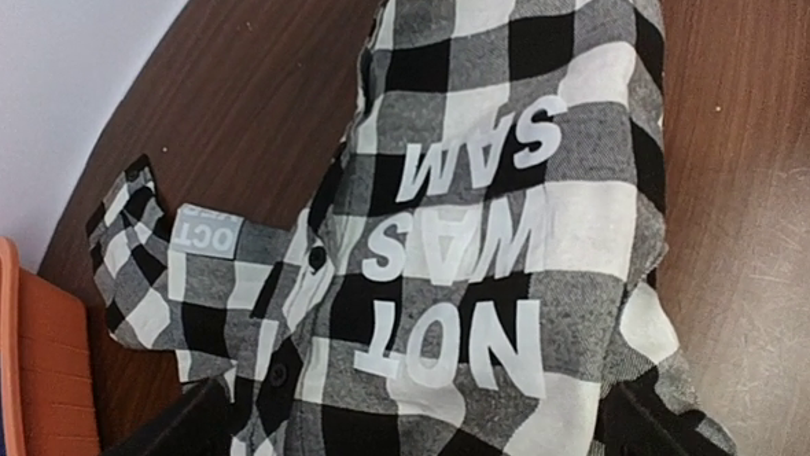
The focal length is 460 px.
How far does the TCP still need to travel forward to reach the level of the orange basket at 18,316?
11.7 centimeters.
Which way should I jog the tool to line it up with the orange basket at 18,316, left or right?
Left.
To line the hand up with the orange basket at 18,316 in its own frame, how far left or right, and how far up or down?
Left: 30.0 centimeters and down: 11.5 centimeters.
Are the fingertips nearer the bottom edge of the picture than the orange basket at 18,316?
Yes.
